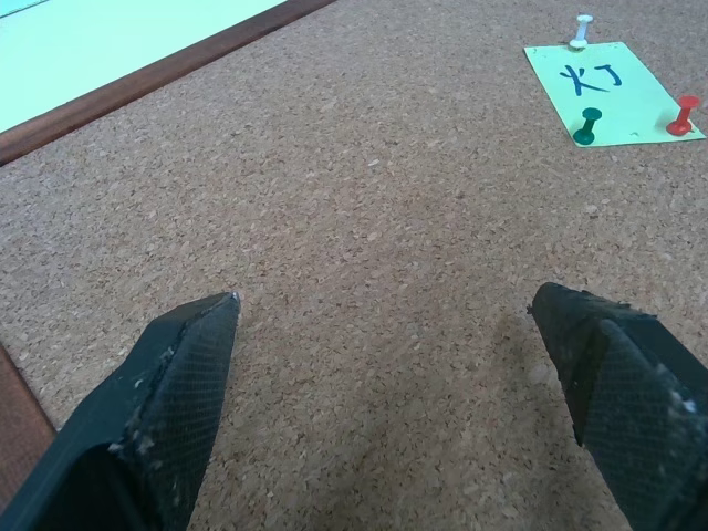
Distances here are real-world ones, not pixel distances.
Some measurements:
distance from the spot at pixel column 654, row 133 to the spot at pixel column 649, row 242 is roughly 59 millimetres
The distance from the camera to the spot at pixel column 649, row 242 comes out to 137 millimetres.
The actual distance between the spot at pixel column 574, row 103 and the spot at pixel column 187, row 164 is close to 159 millimetres.
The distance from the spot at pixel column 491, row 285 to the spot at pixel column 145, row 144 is 144 millimetres.
